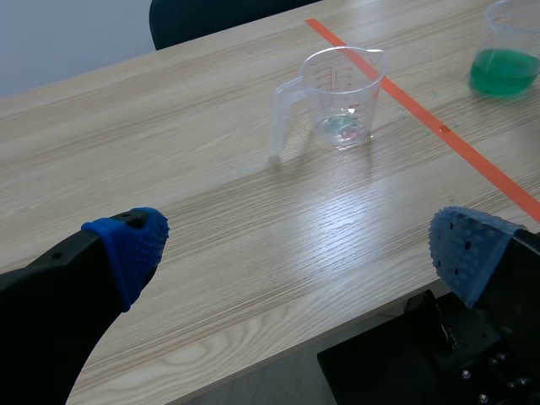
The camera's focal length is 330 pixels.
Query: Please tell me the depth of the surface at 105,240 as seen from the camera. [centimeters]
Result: The z-distance from the camera to the surface at 105,240 is 8.4 cm.
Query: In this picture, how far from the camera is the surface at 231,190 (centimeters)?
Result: The surface at 231,190 is at a depth of 38.5 cm.
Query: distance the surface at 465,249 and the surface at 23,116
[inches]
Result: The distance separating the surface at 465,249 and the surface at 23,116 is roughly 25.9 in.
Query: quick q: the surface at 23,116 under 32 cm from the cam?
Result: no
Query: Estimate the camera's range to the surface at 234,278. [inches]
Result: Relative to the camera, the surface at 234,278 sits at a depth of 12.4 in.
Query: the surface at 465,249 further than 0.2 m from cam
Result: no
